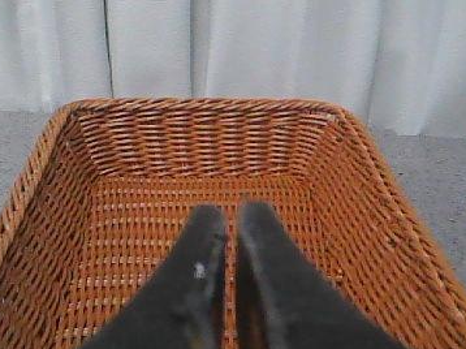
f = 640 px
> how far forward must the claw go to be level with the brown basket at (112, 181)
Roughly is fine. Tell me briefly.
Estimated 36 cm.
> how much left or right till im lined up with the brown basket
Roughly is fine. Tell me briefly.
9 cm to the left or so.
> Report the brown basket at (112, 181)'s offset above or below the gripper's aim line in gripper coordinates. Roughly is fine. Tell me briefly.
It's 17 cm down in the gripper's frame.
